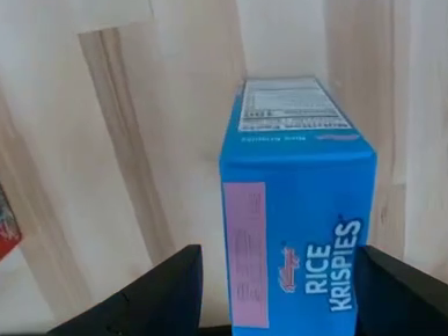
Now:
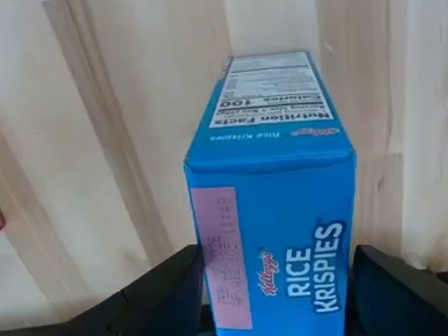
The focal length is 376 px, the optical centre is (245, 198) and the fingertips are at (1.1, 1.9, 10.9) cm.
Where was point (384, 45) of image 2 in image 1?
[388, 81]
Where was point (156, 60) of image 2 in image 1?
[177, 86]
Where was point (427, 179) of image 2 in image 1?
[428, 208]
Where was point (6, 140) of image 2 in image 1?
[31, 158]
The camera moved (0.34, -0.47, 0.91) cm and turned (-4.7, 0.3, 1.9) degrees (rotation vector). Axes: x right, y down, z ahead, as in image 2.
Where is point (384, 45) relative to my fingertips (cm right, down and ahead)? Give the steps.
Same point in image 1: (388, 81)
Lens distortion: small
With the camera's turn undone = (388, 81) rotated by (4.7, -0.3, -1.9) degrees = (385, 42)
Disparity in y = 42 - 45 = -3 px, too small to triangulate
Depth ≈ 16.4 cm
Right of the camera = (x - centre x) · depth / focal length = (384 - 245) · 16.4 / 376 = 6.1 cm
Down from the camera = (y - centre y) · depth / focal length = (45 - 198) · 16.4 / 376 = -6.7 cm
Offset = (right, down, depth) - fingertips = (6.1, -6.7, 16.4) - (1.1, 1.9, 10.9) = (5.0, -8.6, 5.5) cm
Would closing now pinch that exact spot? no
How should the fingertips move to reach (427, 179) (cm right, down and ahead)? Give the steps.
Same point in image 1: (428, 208)
Lens distortion: small
With the camera's turn undone = (428, 208) rotated by (4.7, -0.3, -1.9) degrees = (426, 171)
Disparity in y = 171 - 179 = -8 px, too small to triangulate
Depth ≈ 19.6 cm
Right of the camera = (x - centre x) · depth / focal length = (427 - 245) · 19.6 / 376 = 9.5 cm
Down from the camera = (y - centre y) · depth / focal length = (179 - 198) · 19.6 / 376 = -1.0 cm
Offset = (right, down, depth) - fingertips = (9.5, -1.0, 19.6) - (1.1, 1.9, 10.9) = (8.4, -2.9, 8.7) cm
Would closing now pinch that exact spot? no
